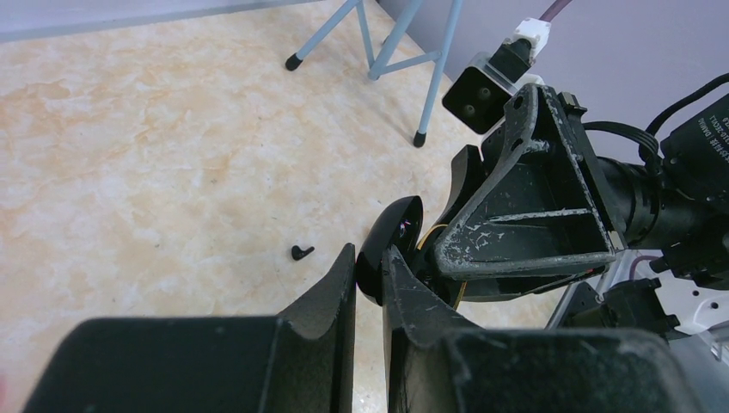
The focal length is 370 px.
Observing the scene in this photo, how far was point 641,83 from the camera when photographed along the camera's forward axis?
2.050 ft

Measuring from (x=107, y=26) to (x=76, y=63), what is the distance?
80 millimetres

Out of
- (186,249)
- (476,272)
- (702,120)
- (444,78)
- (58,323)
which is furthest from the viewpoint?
(444,78)

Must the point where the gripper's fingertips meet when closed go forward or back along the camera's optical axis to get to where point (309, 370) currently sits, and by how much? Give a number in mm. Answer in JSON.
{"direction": "back", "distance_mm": 104}

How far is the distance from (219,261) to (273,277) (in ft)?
0.20

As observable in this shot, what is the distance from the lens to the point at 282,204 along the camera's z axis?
1.547 ft

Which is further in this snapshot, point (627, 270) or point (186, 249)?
point (627, 270)

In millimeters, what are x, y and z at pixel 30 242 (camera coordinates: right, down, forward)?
(-315, 33, 340)

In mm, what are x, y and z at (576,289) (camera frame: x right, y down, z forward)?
(345, 139, 619)

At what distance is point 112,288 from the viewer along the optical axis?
1.144ft

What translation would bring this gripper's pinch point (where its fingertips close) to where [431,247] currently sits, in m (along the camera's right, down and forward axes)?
(0.025, -0.002, 0.005)

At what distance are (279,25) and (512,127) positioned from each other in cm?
57.5

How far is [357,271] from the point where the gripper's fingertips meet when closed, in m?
0.01

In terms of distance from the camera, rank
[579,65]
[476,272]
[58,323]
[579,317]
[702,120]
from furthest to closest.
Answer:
[579,65] > [579,317] > [58,323] > [702,120] > [476,272]

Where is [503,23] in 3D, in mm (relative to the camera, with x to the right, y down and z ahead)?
(259, -357, 719)

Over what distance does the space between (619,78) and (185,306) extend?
2.459 feet

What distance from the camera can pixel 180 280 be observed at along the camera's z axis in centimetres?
37.8

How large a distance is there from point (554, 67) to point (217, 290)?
690 millimetres

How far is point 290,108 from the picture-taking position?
558 millimetres

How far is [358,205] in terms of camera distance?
0.52 m

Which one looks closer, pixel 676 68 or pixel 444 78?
pixel 676 68

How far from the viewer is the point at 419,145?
24.94 inches

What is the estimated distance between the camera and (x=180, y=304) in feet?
1.21

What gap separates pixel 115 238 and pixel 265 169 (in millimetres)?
184

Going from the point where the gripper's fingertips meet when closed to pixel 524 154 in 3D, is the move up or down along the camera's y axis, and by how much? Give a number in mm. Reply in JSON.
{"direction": "up", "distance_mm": 44}

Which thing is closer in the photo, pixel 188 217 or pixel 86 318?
pixel 86 318

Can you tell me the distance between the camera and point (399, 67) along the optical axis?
0.62m
